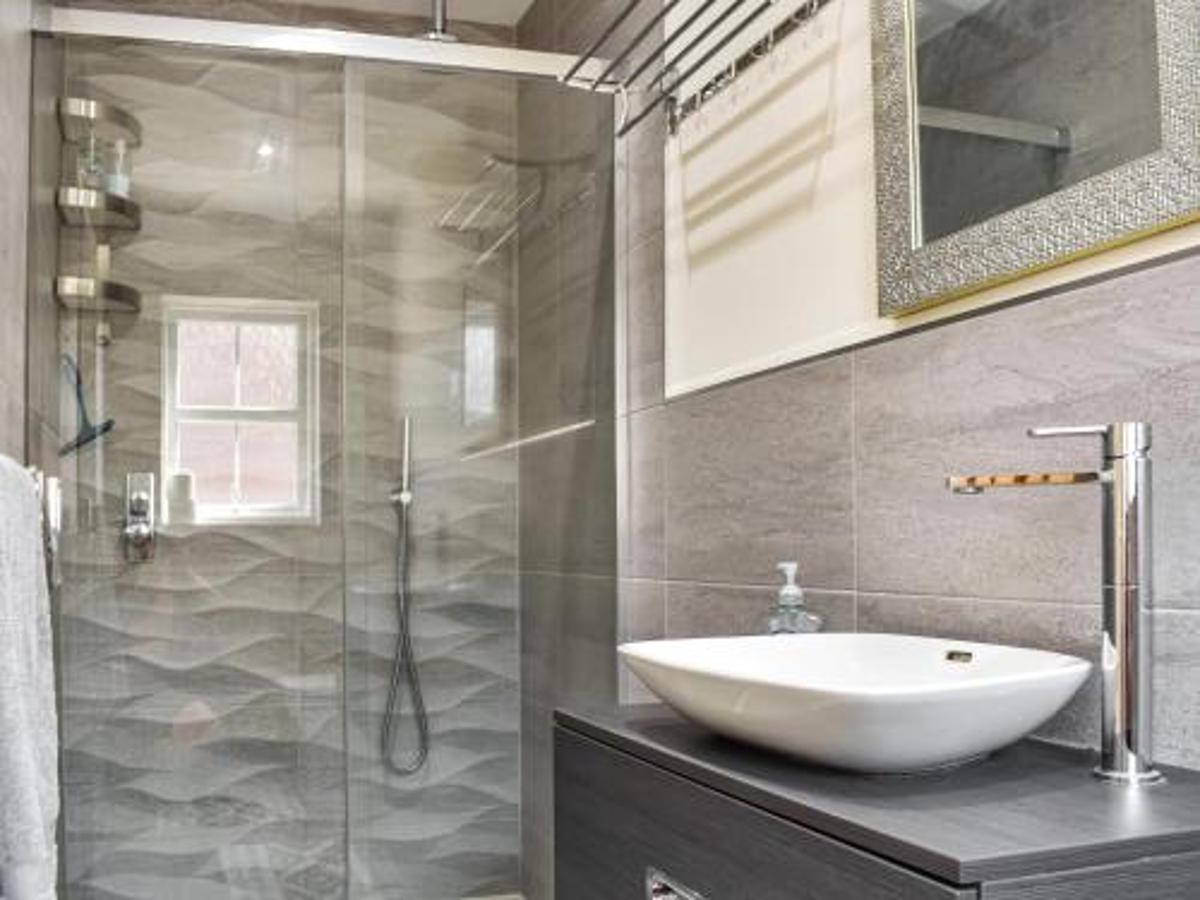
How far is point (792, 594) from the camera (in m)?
1.64
